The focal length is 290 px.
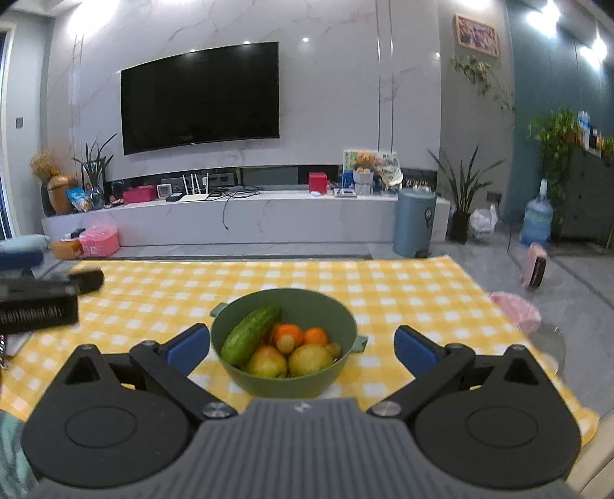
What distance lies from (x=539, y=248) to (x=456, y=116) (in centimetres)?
118.5

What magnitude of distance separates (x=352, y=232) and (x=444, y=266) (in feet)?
4.007

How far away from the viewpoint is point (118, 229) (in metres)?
1.905

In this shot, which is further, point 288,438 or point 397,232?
point 397,232

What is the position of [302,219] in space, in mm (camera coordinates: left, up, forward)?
(5, 259, 1884)

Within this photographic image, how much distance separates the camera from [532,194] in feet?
6.537

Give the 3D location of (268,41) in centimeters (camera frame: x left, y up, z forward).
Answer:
(24.0, 151.0, 157.7)

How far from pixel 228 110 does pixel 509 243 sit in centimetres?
239.7

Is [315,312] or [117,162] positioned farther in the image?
[117,162]

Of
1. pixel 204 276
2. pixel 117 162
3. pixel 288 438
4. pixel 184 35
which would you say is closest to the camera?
pixel 288 438

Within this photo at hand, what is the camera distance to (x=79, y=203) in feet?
6.023

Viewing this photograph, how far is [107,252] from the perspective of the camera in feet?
5.929

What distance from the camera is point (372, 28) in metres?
1.526

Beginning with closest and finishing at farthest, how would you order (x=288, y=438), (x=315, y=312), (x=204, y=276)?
(x=288, y=438)
(x=315, y=312)
(x=204, y=276)

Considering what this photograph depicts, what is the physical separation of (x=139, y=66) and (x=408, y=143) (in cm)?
210.6

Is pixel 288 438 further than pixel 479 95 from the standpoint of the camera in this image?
No

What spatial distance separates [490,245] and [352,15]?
2.029 meters

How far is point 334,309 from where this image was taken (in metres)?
0.438

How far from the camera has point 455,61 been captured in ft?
5.284

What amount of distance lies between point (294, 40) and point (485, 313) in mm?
1989

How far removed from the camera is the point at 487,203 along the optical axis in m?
2.072

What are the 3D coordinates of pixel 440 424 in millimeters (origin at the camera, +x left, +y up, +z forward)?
(-29, -35, 49)

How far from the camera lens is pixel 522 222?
2.119 m
